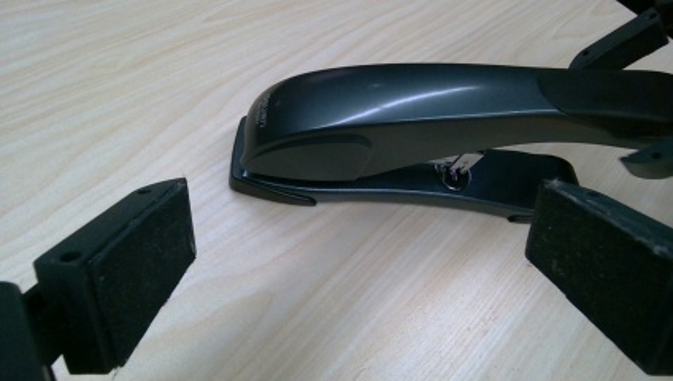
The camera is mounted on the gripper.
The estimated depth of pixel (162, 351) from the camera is 16 cm.
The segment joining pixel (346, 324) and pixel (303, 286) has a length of 3 cm.
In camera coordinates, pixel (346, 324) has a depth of 18 cm.
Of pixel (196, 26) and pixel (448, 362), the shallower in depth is pixel (448, 362).
